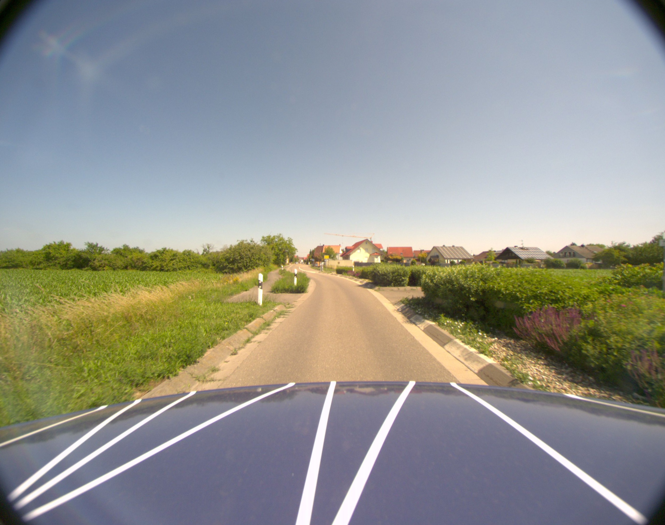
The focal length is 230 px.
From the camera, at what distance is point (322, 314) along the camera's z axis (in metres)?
7.53

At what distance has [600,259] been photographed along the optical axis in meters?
66.2

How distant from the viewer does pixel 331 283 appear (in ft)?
59.9

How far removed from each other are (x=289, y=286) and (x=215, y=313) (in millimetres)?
5804

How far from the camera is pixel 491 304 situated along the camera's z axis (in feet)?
16.2

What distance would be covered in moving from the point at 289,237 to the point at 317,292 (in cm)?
5867

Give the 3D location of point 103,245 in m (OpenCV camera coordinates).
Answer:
(-54.32, -4.65, 55.03)

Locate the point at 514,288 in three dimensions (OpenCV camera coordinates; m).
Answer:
(3.82, 0.49, 4.94)

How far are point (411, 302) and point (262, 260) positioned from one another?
39.7 meters

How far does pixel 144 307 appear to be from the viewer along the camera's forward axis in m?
5.84

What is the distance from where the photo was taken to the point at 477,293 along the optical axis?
17.4 ft

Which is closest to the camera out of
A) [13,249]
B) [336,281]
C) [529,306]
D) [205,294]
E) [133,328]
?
[529,306]

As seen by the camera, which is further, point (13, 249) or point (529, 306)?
point (13, 249)

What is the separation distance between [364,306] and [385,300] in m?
1.81

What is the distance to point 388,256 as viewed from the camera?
76269mm

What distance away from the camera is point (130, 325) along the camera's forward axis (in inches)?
192

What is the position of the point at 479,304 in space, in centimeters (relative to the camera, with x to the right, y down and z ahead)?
(332, 89, 532)

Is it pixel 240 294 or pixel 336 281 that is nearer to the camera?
pixel 240 294

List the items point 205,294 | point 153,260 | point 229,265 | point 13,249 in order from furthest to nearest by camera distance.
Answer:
point 13,249, point 153,260, point 229,265, point 205,294

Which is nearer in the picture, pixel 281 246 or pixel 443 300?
pixel 443 300

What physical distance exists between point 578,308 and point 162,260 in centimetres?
5975

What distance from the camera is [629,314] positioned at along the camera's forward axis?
3.59 m

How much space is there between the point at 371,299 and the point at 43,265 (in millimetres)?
80814
